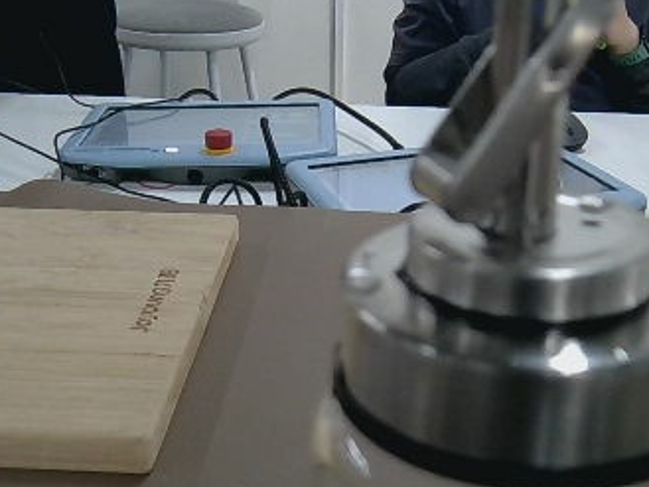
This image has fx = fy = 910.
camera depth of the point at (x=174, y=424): 37.6cm
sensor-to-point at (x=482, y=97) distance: 11.4cm
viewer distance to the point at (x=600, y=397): 10.4cm
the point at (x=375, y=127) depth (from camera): 110.0cm
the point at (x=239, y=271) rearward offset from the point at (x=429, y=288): 40.7cm
